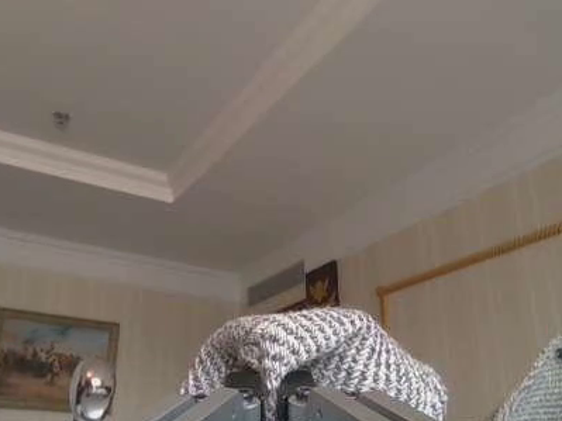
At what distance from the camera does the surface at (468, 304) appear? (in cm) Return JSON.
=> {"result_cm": 253}
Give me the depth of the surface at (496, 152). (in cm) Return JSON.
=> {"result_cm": 261}
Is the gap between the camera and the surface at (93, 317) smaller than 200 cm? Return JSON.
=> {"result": false}
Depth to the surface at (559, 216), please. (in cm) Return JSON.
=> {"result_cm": 228}
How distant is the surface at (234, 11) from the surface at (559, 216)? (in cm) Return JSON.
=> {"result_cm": 149}
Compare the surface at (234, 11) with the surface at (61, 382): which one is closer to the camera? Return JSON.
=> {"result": "surface at (234, 11)"}
